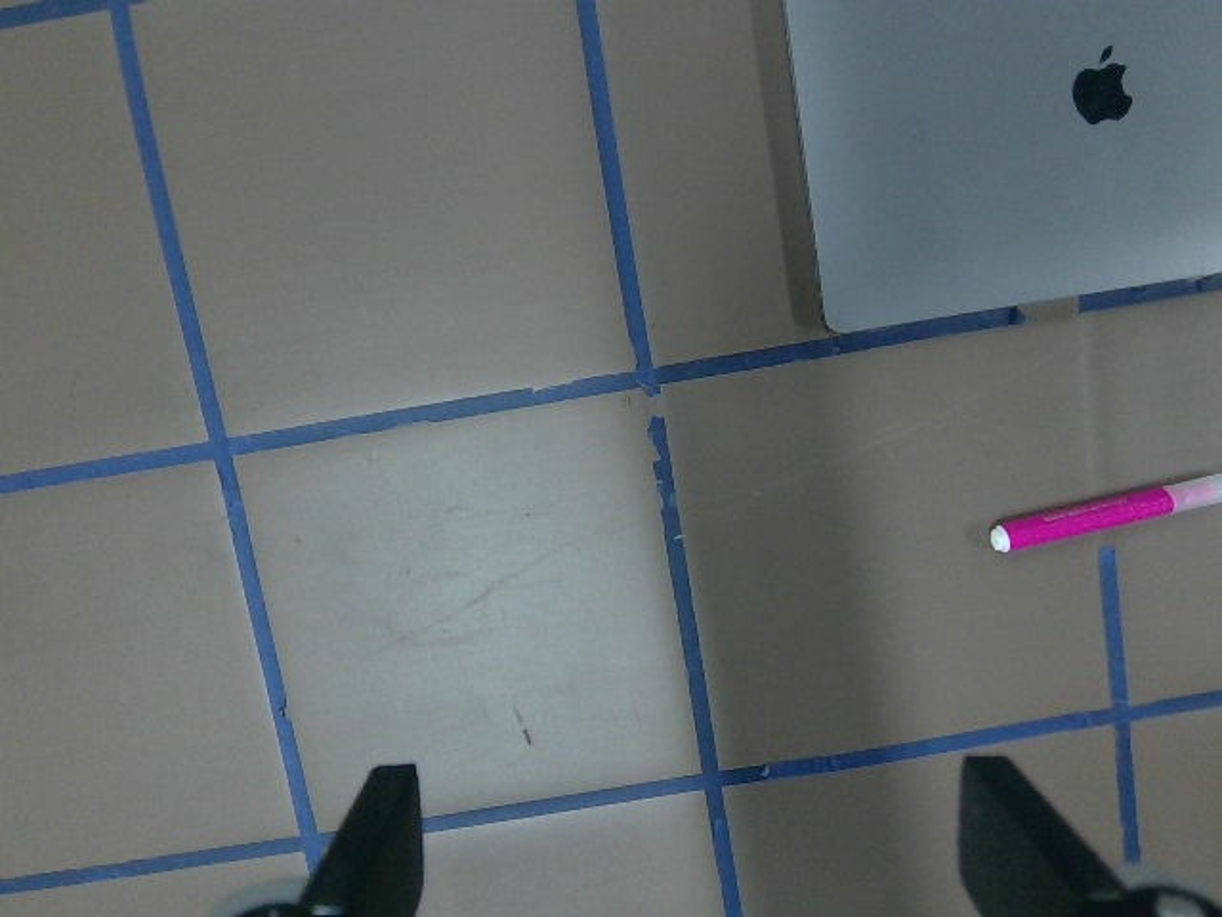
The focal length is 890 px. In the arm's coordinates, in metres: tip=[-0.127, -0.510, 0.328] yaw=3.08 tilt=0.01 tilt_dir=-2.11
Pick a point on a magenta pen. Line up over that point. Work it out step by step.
Magenta pen: pixel (1131, 507)
Spot straight below the gripper: (640, 501)
Error right in the image ≈ 0.269 m
Error up in the image ≈ -0.006 m
Image right, in the arm's axes = (cos(yaw), sin(yaw)) = (cos(3.08), sin(3.08)) = (-0.998, 0.062)
Image up, in the arm's axes = (-sin(yaw), cos(yaw)) = (-0.062, -0.998)
Move = error right · image right + error up · image up = 0.269 · (-0.998, 0.062) + (-0.006) · (-0.062, -0.998) = (-0.268, 0.023) m
Target = tip + move = (-0.127, -0.510) + (-0.268, 0.023) = (-0.395, -0.487) m
Distance to move = √((-0.268)² + 0.023²) = 0.269 m
Lined up before the move (within 0.02 m)? 0.269 ≥ 0.02, so no
